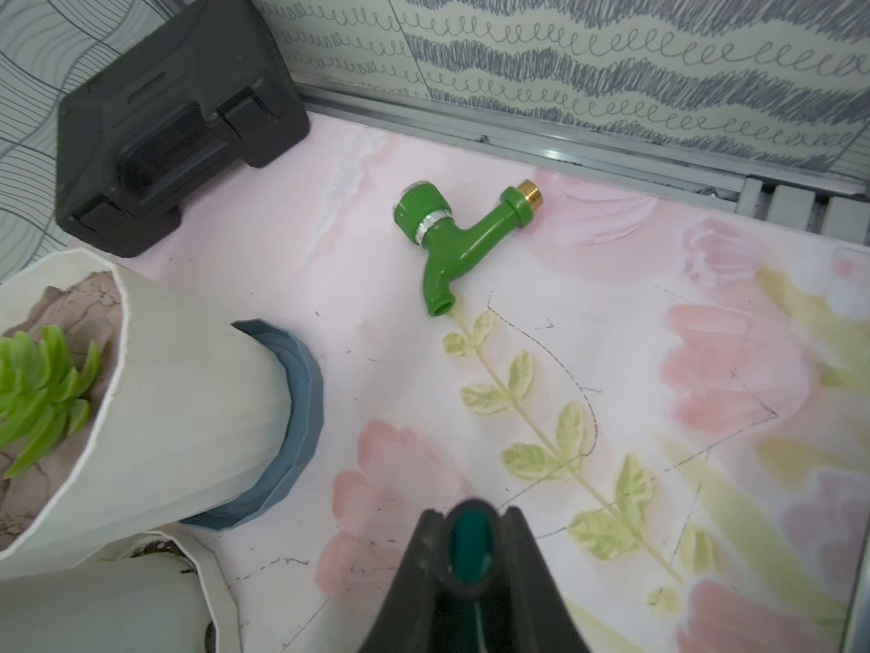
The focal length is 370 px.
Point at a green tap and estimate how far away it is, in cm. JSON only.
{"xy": [456, 247], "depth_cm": 25.2}
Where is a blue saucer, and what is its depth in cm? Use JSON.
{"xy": [234, 513], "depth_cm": 24.8}
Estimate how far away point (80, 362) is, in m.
0.184
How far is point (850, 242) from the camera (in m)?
0.208
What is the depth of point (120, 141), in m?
0.333
